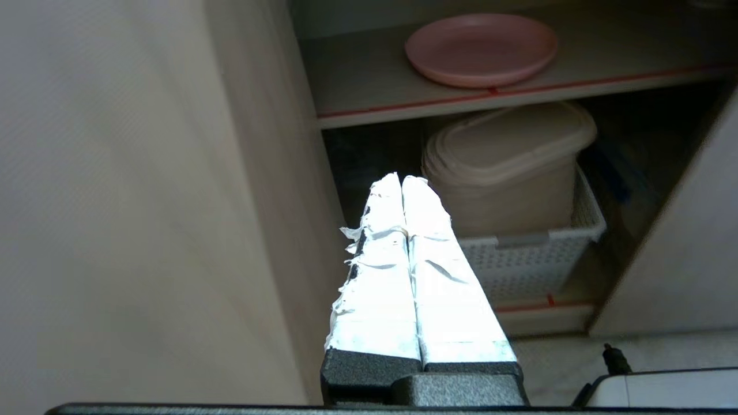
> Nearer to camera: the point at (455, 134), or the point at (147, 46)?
The point at (147, 46).
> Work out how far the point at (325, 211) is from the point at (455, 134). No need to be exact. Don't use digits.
Twenty-six centimetres.
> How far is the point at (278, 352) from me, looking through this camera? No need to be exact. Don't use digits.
Twenty-eight centimetres.
